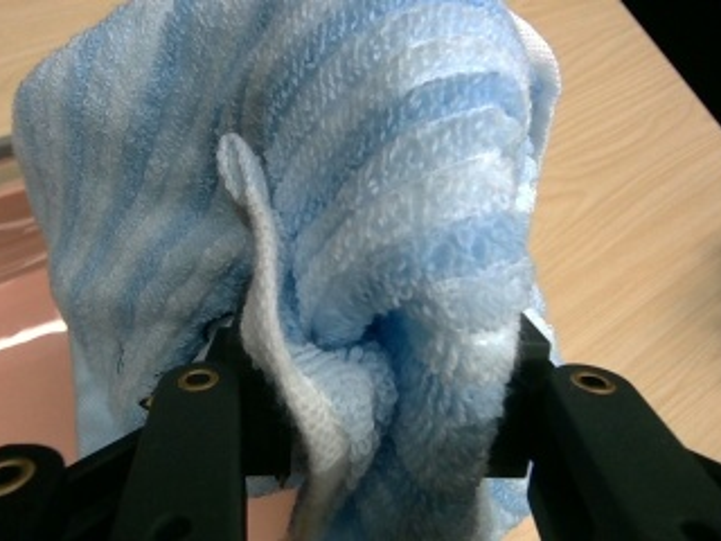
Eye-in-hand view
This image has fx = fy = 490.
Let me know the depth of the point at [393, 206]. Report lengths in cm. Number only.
6.9

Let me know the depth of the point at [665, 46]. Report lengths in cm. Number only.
59.9

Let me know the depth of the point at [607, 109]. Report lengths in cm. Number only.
48.8

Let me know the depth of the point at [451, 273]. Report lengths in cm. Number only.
6.7

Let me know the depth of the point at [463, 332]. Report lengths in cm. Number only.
6.8

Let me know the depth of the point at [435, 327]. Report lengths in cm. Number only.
6.8

